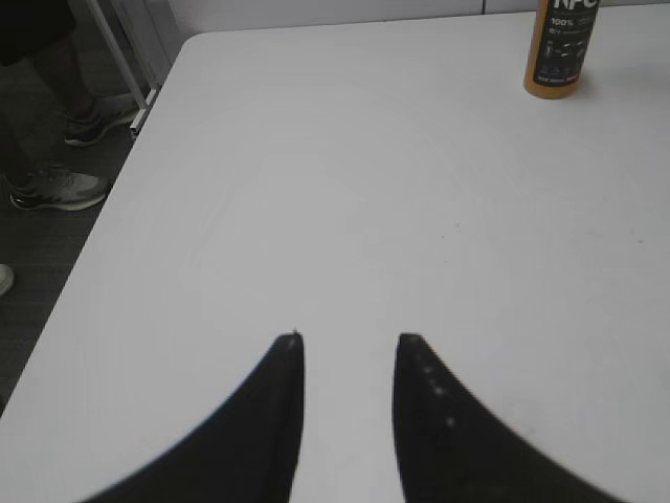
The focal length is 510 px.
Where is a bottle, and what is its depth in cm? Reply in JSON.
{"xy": [563, 21], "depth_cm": 45.9}
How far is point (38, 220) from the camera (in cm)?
141.1
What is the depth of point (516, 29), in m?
0.601
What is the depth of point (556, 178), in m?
0.442
